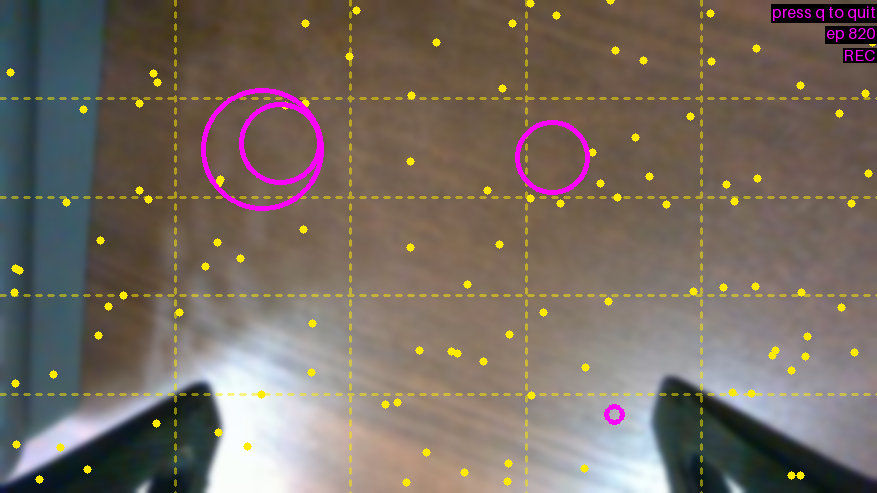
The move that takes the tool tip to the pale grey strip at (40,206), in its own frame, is 16.5 cm to the left, 0.7 cm up and 10.1 cm forward.
